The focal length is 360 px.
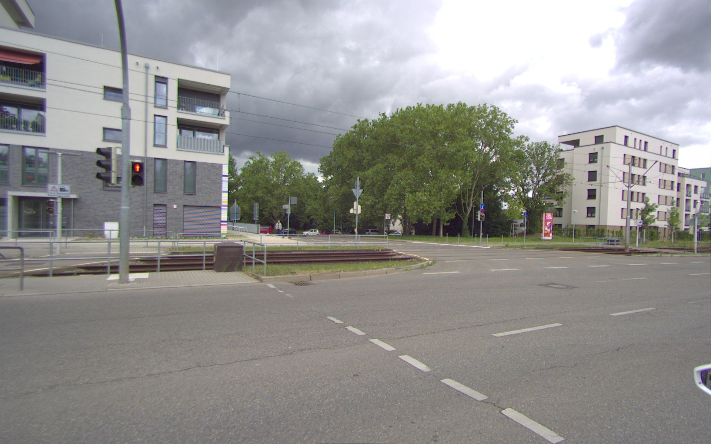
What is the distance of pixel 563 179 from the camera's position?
5946cm

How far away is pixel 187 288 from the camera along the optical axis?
26.0ft

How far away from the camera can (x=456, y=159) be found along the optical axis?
44.0m

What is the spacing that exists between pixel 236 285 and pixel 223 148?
79.8 feet

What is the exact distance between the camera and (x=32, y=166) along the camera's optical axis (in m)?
24.4

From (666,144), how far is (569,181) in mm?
23141

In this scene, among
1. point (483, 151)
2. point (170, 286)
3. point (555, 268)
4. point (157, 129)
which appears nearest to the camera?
point (170, 286)

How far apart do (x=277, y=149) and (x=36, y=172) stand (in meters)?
54.2

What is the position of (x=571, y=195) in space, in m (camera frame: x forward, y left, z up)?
(62.73, -36.69, 4.85)

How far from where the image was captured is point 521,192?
2173 inches

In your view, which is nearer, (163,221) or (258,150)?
(163,221)

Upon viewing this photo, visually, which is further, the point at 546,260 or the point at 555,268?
the point at 546,260

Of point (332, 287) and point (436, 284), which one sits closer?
point (332, 287)

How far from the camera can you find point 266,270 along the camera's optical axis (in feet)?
33.1

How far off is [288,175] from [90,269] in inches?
2662

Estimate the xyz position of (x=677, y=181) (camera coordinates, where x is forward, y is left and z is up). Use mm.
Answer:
(73364, -64251, 8264)

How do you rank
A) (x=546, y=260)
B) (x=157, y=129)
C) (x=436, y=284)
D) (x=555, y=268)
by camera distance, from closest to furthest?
(x=436, y=284) < (x=555, y=268) < (x=546, y=260) < (x=157, y=129)

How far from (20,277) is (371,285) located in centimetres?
855

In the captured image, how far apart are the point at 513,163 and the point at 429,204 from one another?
17.7 meters

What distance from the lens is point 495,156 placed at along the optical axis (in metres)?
55.9

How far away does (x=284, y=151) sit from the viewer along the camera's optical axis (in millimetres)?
77613

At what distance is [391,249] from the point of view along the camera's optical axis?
2230cm

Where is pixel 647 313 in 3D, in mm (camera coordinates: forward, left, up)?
(6440, -5107, -1501)
